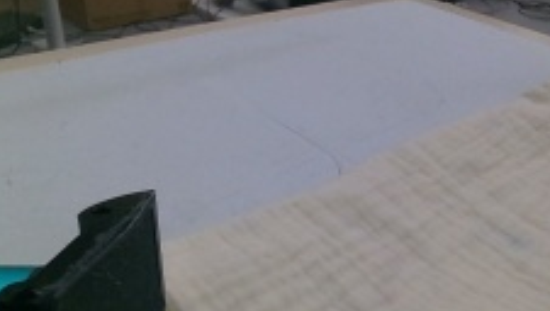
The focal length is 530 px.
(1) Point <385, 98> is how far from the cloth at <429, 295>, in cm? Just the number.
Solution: 19.4
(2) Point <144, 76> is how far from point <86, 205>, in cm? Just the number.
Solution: 15.2
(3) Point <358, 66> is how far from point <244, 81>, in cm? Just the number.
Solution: 9.9
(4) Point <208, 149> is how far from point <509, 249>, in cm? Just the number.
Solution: 16.6
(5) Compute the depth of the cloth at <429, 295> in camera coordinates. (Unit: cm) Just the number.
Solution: 20.9
